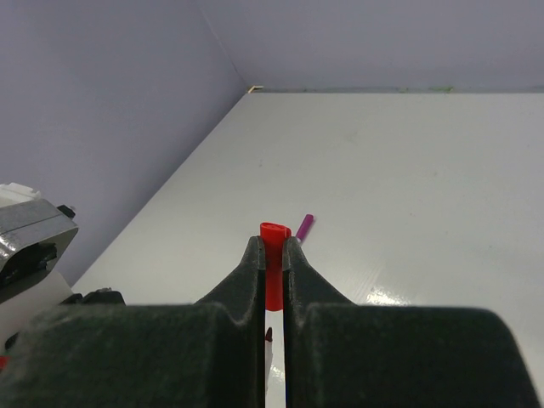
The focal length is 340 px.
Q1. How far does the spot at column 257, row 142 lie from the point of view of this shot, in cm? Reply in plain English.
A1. Seen from the camera, the spot at column 257, row 142 lies at a depth of 68.9 cm.

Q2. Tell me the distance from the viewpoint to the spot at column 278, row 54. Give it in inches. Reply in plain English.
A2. The camera sees the spot at column 278, row 54 at a depth of 28.9 in.

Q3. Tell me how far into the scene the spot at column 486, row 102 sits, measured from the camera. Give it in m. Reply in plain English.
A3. Measured from the camera, the spot at column 486, row 102 is 0.489 m away.

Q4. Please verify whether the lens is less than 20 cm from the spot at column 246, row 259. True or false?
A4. true

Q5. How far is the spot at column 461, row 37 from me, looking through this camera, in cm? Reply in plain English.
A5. Along the camera's viewing axis, the spot at column 461, row 37 is 48.7 cm out.

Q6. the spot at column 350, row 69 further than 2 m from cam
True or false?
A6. false

